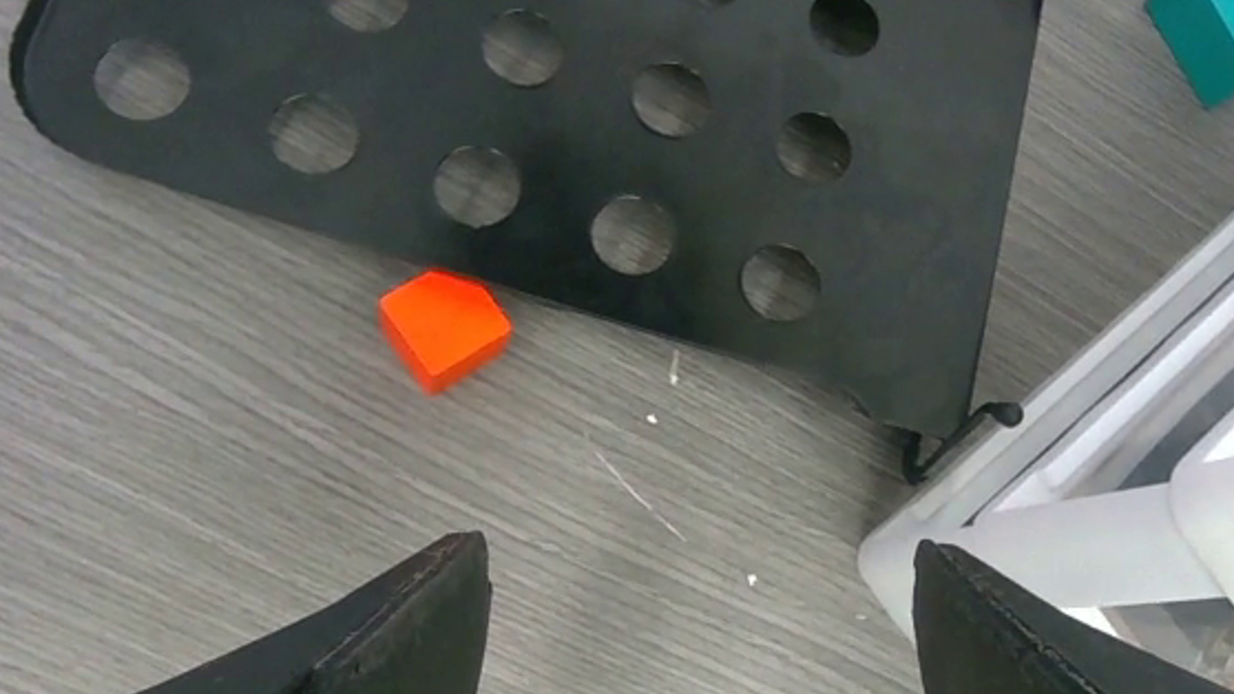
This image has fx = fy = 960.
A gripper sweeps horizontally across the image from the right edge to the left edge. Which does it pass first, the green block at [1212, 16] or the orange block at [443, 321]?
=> the green block
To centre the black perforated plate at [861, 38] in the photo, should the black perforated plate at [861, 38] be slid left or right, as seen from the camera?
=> left
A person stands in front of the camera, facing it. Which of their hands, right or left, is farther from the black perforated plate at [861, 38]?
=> right
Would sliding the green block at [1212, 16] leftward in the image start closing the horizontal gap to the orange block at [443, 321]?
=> yes
